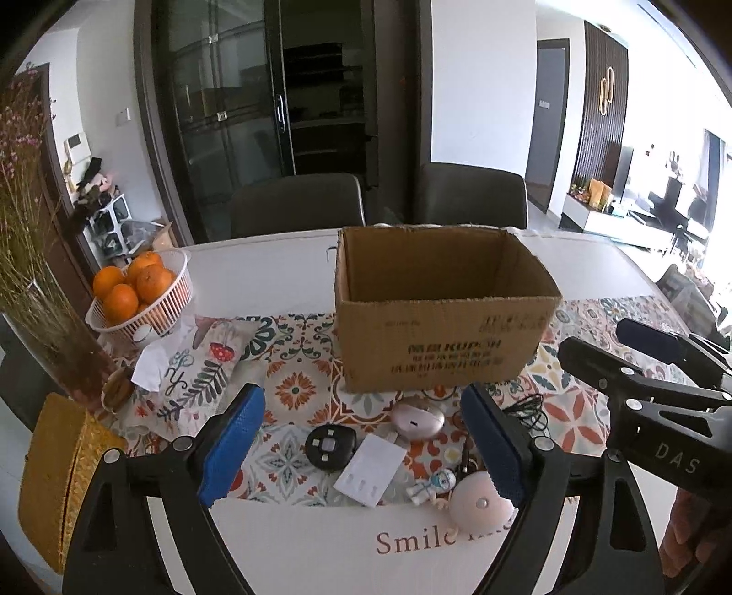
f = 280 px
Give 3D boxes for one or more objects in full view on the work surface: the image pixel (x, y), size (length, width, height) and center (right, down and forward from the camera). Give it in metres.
- small toy figurine: [443, 481], [0.048, 0.026, 0.028], [0.068, 0.194, 0.233] m
- brown cardboard box: [417, 308], [0.244, 0.155, 0.155], [0.093, 0.015, 0.339] m
- pink oval device: [415, 418], [0.056, 0.048, 0.031], [0.057, 0.140, 0.293] m

